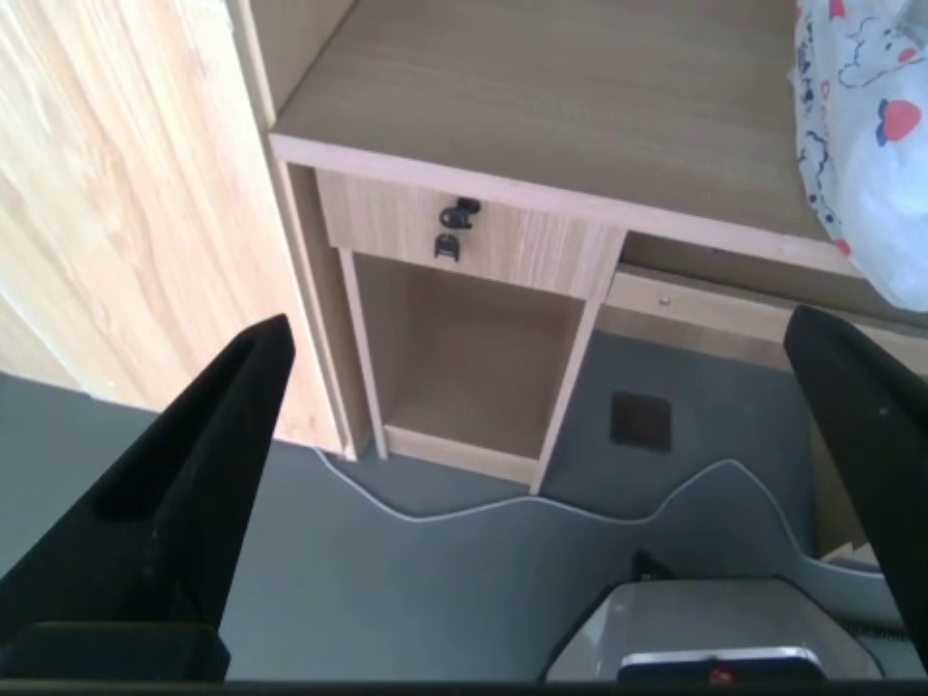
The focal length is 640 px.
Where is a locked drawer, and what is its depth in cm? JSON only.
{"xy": [441, 231], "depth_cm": 58.2}
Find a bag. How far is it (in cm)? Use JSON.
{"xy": [927, 157], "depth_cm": 39.1}
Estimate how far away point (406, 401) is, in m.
1.025
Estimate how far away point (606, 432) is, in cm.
116.3
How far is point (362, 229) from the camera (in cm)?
60.9
